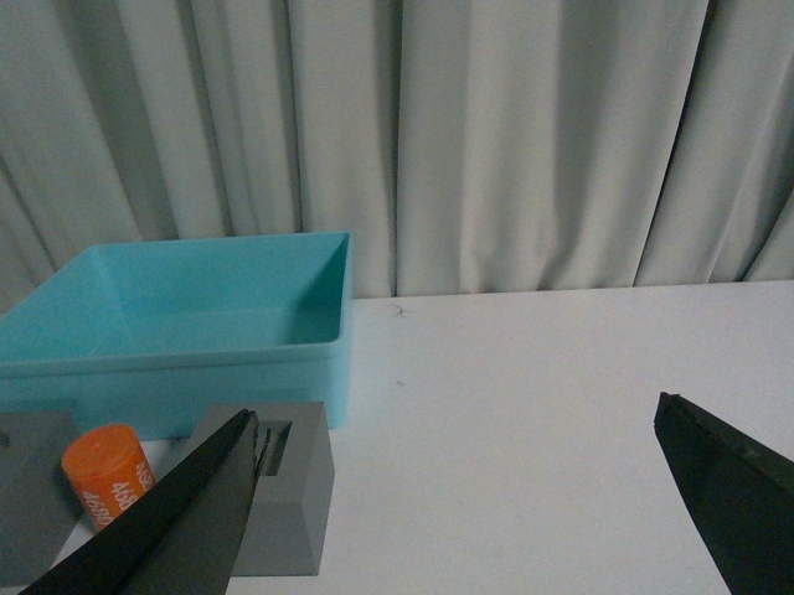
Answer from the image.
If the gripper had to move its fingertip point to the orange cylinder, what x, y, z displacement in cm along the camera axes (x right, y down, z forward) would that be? -20.1, 9.2, 22.4
